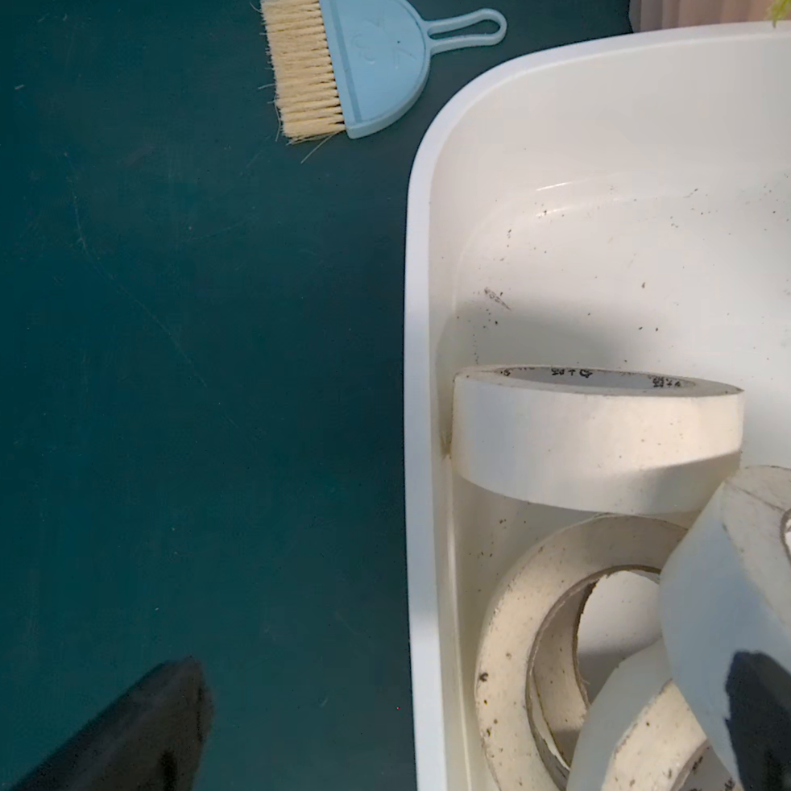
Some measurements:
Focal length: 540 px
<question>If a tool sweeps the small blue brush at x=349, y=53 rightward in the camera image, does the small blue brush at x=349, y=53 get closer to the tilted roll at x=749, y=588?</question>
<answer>yes</answer>
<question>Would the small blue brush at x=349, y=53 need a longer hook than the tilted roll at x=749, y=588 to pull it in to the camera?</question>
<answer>yes</answer>
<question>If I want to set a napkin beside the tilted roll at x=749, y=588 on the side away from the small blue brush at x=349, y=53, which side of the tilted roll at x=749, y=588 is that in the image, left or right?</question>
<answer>right</answer>
